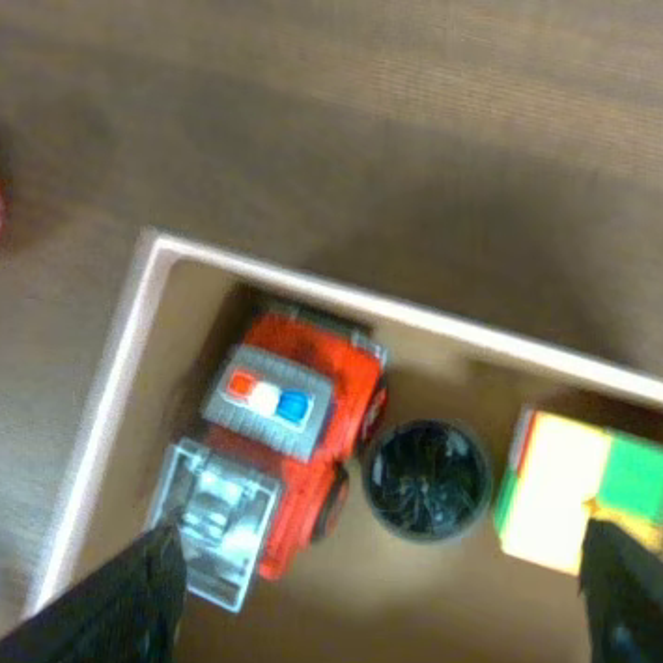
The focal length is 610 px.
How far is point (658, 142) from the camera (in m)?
0.271
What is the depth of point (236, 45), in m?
0.303
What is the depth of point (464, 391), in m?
0.272
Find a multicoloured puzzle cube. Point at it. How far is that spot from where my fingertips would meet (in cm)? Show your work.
Where the fingertips would meet: at (364, 556), depth ≈ 9.5 cm
Multicoloured puzzle cube: at (589, 473), depth ≈ 21.2 cm
Ahead = object depth - fingertip depth = 21.2 - 9.5 = 11.7 cm
Right of the fingertips ≈ 7.9 cm
Down from the fingertips ≈ 1.4 cm
Total distance = sqrt(ahead^2 + right^2 + down^2) = sqrt(11.7^2 + 7.9^2 + 1.4^2) = 14.2 cm
